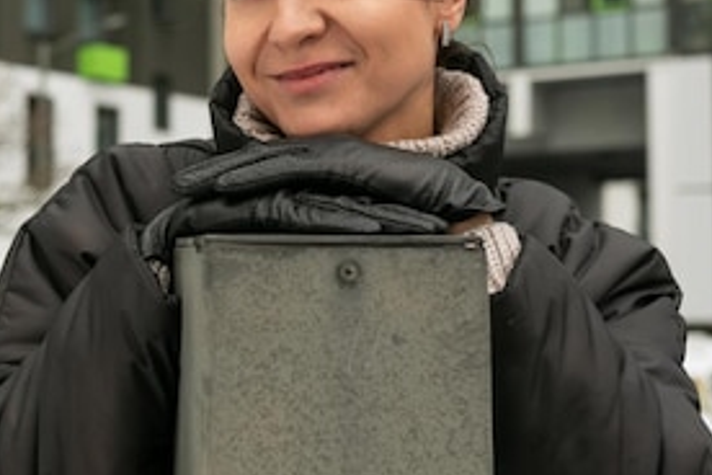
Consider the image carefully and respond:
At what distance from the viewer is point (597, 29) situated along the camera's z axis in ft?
107

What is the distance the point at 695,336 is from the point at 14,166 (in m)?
15.5

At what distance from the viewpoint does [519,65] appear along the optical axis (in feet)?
109

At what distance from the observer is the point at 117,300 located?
1237 mm

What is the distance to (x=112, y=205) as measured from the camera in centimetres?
153

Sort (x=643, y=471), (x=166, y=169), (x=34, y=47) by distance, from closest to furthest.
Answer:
(x=643, y=471) → (x=166, y=169) → (x=34, y=47)

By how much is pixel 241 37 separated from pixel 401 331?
45 cm

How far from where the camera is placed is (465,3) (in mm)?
1643

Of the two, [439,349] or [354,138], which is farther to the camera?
[354,138]

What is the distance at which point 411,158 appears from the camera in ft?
4.03

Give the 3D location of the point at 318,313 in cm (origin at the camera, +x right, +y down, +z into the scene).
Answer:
(-3, 6, 112)

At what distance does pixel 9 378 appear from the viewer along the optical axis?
1394 mm

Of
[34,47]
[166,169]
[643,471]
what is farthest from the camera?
[34,47]

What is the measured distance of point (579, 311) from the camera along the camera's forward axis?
4.21 ft

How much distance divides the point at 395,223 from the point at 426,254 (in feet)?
0.15

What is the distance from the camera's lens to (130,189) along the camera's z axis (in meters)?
1.54

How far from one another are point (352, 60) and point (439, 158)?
0.54 feet

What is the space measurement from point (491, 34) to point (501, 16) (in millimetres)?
539

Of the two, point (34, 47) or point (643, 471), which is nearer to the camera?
point (643, 471)

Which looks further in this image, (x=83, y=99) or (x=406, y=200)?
(x=83, y=99)

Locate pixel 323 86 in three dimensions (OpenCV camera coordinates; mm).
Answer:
(-33, -156, 1429)

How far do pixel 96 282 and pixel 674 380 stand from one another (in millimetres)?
624

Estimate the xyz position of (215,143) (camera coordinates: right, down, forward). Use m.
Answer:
(-0.16, -0.11, 1.56)
